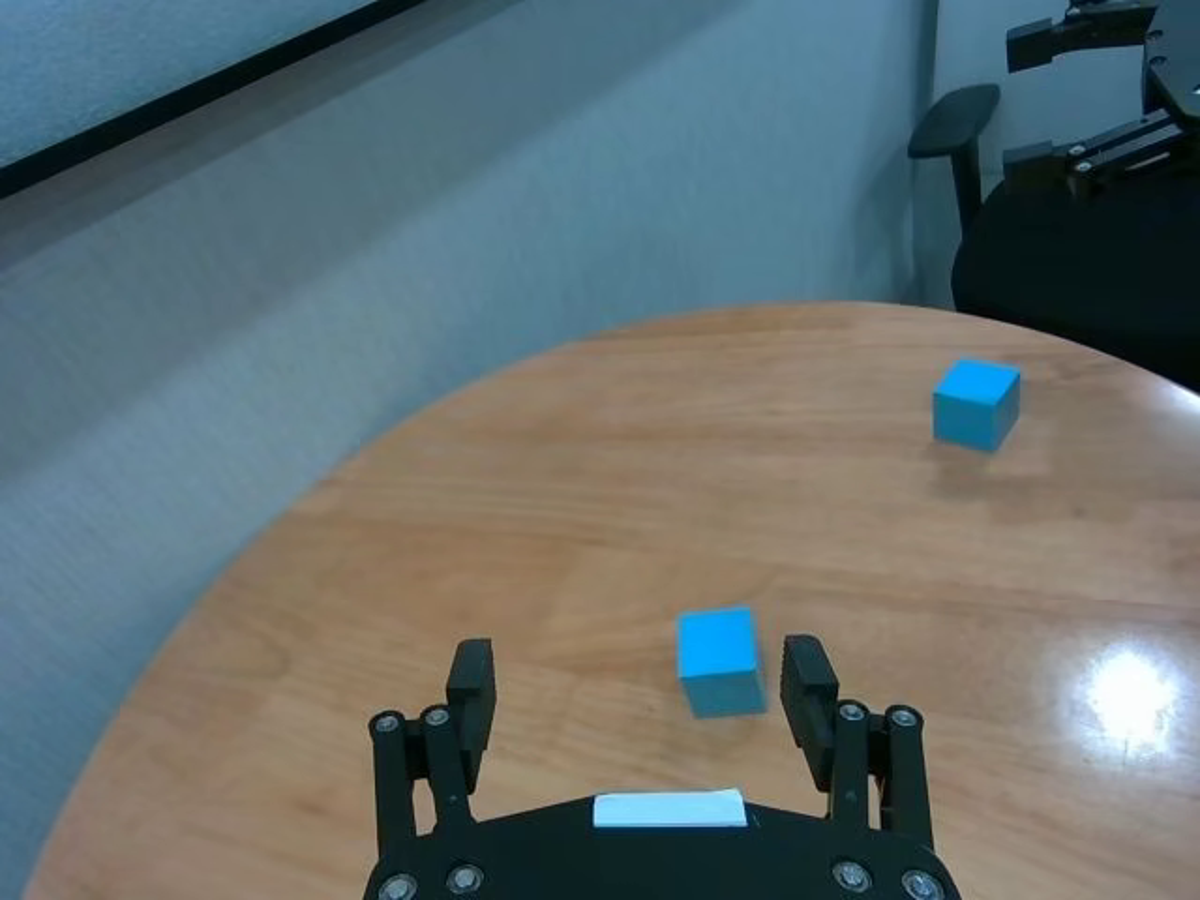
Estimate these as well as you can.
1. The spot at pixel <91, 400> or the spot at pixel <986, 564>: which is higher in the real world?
The spot at pixel <91, 400> is higher.
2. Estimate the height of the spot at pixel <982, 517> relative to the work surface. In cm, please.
Its height is 0.0 centimeters.
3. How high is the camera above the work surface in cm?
It's 27.4 centimeters up.
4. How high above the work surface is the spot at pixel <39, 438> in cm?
It's 13.1 centimeters up.
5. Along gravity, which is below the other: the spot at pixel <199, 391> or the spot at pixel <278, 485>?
The spot at pixel <278, 485> is lower.
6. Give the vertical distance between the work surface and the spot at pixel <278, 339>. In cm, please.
It's 9.9 centimeters up.
